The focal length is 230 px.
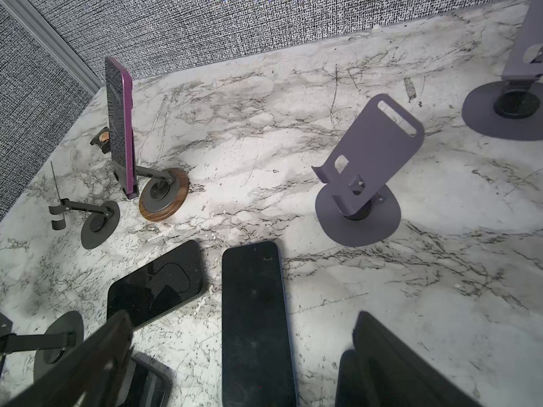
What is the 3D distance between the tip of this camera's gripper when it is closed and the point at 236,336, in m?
0.16

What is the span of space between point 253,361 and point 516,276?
0.23 metres

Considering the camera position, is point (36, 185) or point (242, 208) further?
point (36, 185)

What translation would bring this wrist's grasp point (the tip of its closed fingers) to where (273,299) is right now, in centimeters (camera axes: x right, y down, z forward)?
(1.1, 4.5, 14.6)

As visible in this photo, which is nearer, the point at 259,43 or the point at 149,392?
the point at 149,392

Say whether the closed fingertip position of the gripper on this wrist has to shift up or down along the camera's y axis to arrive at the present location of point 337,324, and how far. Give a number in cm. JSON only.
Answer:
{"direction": "down", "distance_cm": 5.8}

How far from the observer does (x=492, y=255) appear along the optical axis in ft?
0.74

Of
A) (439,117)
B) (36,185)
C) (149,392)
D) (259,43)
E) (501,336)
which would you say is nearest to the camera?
(501,336)

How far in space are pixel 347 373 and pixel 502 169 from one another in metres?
0.24

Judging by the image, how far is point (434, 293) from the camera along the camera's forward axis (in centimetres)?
22.1

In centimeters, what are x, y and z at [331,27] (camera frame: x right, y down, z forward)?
(10.6, -30.1, 42.6)

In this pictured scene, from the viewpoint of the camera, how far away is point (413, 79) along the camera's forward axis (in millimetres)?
346

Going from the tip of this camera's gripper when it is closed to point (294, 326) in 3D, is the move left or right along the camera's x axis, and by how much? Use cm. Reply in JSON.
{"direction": "right", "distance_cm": 3.2}

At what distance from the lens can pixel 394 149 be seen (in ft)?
0.60

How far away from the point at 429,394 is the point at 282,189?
10.26 inches

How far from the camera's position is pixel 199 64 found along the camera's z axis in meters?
0.55

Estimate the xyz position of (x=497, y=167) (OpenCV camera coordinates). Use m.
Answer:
(0.226, -0.035, 0.259)

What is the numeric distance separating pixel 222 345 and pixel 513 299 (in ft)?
0.83

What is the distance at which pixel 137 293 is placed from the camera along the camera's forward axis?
0.29 m

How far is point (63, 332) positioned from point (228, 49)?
22.38 inches

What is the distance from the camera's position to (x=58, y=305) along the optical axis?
0.32m

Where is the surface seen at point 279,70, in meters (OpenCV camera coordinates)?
(0.013, -0.246, 0.451)

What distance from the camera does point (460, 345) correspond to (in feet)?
0.66

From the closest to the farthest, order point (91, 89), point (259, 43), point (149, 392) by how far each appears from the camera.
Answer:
point (149, 392)
point (259, 43)
point (91, 89)

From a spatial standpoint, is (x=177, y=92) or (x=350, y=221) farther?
(x=177, y=92)

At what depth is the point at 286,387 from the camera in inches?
8.11

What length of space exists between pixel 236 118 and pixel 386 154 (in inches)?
11.91
